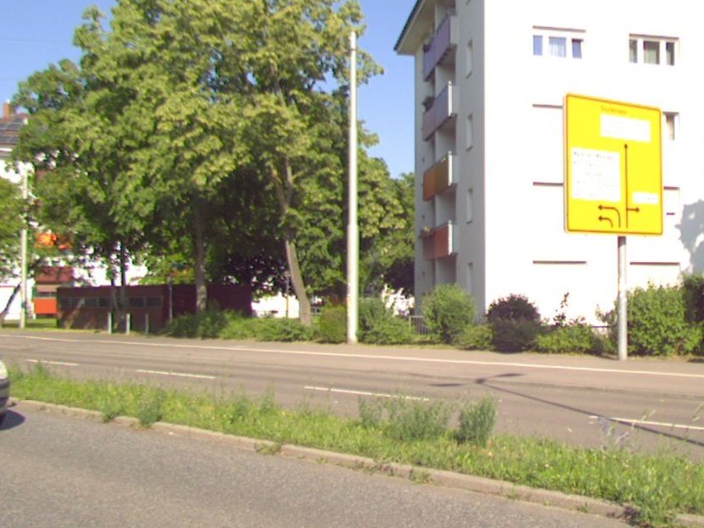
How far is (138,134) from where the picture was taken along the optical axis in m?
32.4

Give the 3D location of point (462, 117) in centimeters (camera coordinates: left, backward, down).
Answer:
(-424, -3256, -542)

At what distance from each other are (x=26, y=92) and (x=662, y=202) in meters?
31.7

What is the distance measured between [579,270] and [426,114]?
11.9 m

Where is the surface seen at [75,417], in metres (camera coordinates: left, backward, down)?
(3.36, -11.42, 1.86)

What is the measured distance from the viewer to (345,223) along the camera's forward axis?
2972 centimetres

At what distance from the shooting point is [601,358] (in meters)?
20.2

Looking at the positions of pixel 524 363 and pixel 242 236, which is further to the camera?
pixel 242 236

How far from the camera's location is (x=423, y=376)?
723 inches

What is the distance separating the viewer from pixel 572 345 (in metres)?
20.9

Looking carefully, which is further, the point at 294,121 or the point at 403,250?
the point at 403,250

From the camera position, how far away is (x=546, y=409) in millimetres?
12239

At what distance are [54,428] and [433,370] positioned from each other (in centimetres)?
1027

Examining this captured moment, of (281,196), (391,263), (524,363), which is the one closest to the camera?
(524,363)

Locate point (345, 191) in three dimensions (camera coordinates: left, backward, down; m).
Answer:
(0.12, -29.86, -2.39)

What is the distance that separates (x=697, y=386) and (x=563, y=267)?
14.9 m

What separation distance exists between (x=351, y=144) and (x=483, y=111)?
4.72m

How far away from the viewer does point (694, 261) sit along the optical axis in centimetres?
2953

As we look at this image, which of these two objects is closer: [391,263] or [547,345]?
[547,345]

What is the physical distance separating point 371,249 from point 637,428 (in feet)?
67.0

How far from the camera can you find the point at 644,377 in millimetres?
16202

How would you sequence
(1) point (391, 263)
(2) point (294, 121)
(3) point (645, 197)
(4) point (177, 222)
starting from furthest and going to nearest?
(1) point (391, 263) > (4) point (177, 222) > (2) point (294, 121) > (3) point (645, 197)

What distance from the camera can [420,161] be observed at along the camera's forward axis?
138 feet
